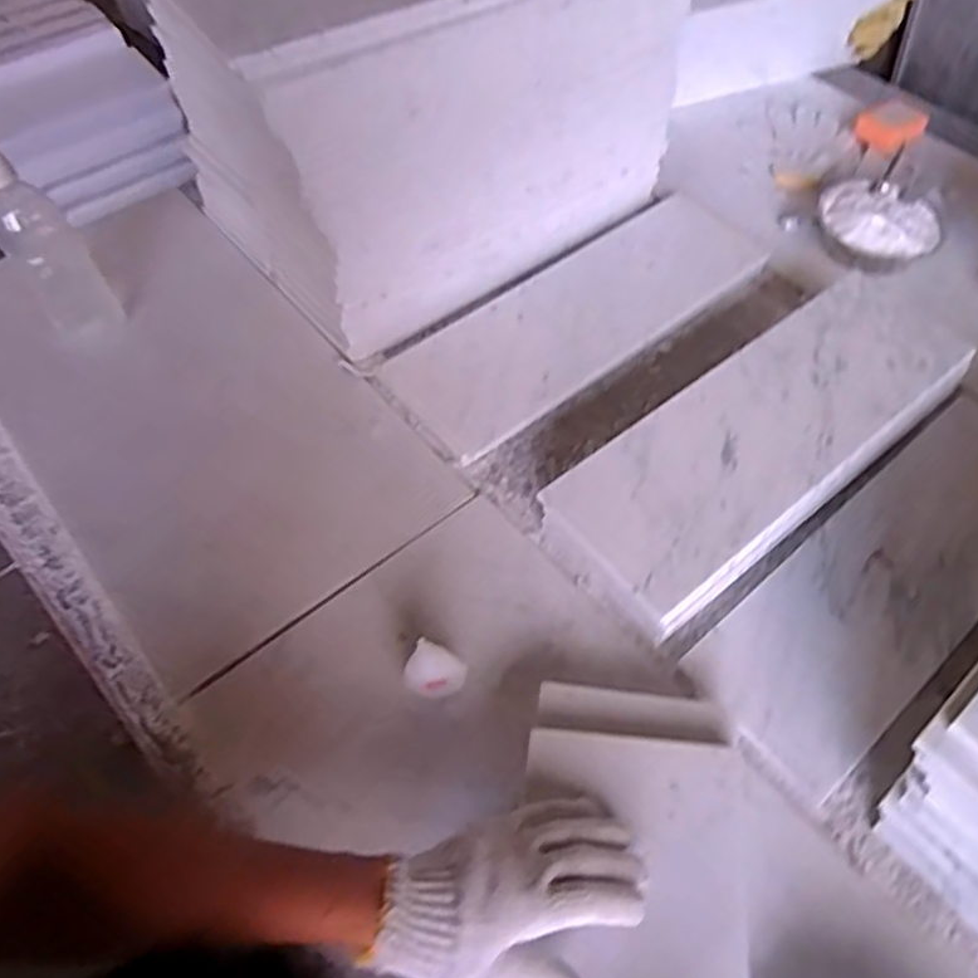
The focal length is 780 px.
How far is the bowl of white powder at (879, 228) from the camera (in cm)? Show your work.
Edge pixels: (817, 223), (942, 223)
True size ≈ 15.4 cm
Size in pixels = 942 - 817 = 125 px
Distance from the camera = focal length * true size / size in pixels = 780 * 15.4 / 125 = 96.1 cm
